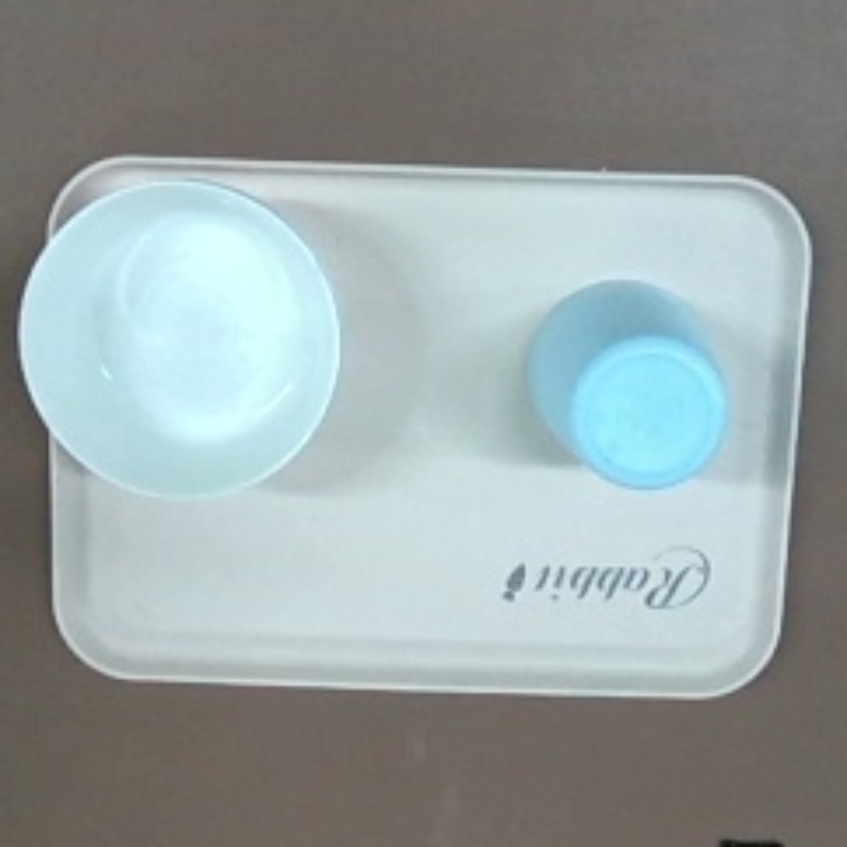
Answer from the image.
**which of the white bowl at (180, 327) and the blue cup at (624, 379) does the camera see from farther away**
the white bowl

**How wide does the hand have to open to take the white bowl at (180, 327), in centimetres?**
11.8 cm

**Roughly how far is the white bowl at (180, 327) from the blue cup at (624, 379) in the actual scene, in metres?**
0.182 m

